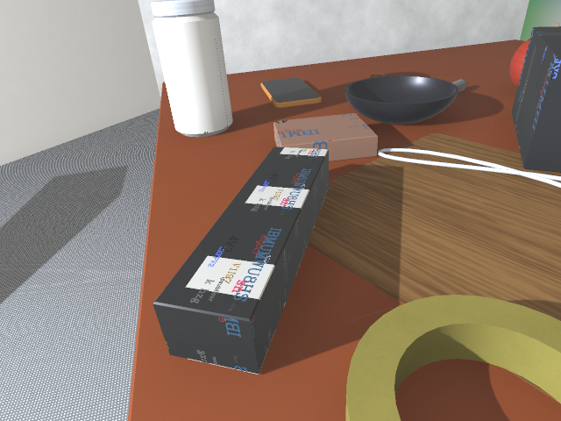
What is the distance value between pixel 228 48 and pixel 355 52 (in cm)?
27.1

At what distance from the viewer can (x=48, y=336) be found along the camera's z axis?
139.1 centimetres

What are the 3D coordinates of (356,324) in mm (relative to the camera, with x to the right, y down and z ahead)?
(40, 60, 200)

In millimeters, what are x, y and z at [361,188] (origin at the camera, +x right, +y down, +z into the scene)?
(70, -19, 325)

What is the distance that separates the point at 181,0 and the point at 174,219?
237 millimetres

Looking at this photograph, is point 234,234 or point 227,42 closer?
point 234,234

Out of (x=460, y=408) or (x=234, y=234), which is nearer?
(x=460, y=408)

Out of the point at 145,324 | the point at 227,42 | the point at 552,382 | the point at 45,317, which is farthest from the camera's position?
the point at 45,317

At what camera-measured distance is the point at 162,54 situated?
41.8 cm

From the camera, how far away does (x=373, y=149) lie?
374mm

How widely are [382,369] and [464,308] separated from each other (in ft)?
0.174

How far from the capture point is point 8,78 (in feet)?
9.065

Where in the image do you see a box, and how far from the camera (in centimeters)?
(330,135), 37.6 centimeters

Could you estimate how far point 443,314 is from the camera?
0.171m

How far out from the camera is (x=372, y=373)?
0.486 ft

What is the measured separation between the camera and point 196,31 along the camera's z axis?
1.310 feet

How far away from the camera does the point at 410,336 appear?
0.530 ft

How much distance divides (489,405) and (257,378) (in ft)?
0.329
